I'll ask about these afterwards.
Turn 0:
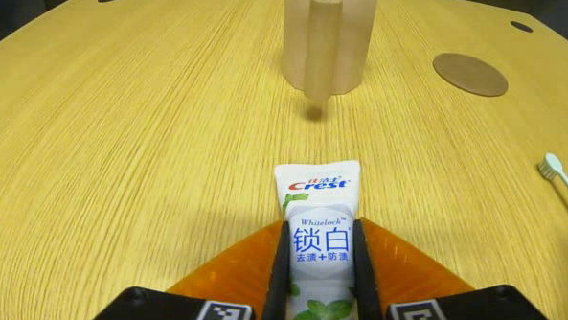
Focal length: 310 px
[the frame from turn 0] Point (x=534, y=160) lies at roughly 7.6 in from the camera.
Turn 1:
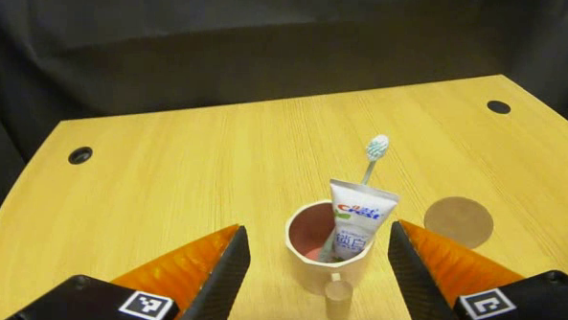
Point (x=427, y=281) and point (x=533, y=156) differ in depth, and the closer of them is point (x=427, y=281).
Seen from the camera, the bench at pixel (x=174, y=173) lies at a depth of 17.1 in.
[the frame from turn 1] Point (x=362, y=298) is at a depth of 10.8 in.
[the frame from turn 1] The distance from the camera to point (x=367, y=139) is 17.8 in.
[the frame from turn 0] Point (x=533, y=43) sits 13.6 in from the camera.
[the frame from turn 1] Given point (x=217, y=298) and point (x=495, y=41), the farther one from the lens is point (x=495, y=41).
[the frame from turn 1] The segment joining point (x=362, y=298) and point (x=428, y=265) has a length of 8.1 in.
